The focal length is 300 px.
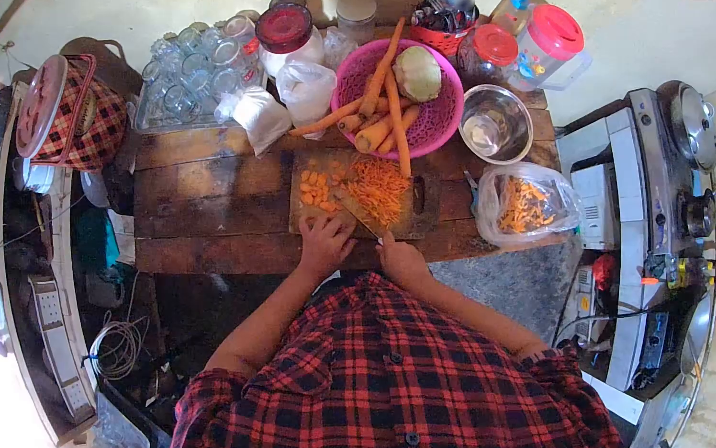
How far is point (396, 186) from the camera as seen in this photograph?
575 mm

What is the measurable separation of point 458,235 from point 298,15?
538mm

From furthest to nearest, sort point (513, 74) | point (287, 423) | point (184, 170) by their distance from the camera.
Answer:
1. point (184, 170)
2. point (513, 74)
3. point (287, 423)

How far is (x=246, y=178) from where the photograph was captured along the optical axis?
60.6 centimetres

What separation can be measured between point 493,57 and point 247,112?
504 millimetres

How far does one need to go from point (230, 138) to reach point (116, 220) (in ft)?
3.780

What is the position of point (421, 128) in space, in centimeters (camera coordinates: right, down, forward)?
(13.6, -20.5, 60.2)

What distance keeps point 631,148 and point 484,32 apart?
100.1 centimetres

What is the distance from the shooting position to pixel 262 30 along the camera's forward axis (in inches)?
16.73

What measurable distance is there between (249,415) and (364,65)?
2.071 feet

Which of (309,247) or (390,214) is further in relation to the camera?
(390,214)

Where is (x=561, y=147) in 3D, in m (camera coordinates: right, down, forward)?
(1.202, -0.434, 1.403)

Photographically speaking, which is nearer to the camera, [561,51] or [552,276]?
[561,51]

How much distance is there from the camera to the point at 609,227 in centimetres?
114.7

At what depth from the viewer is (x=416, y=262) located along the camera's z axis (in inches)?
19.83

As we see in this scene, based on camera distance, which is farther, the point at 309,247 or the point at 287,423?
the point at 309,247

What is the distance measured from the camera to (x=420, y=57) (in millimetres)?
491

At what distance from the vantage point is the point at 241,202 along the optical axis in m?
0.603

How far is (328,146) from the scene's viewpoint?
596 millimetres

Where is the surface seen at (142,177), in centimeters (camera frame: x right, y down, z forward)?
(-57.9, -10.7, 62.6)

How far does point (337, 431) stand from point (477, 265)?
54.54 inches

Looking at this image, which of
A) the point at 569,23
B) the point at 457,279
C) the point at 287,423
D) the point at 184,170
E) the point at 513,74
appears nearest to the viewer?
the point at 287,423

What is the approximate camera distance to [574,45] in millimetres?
396
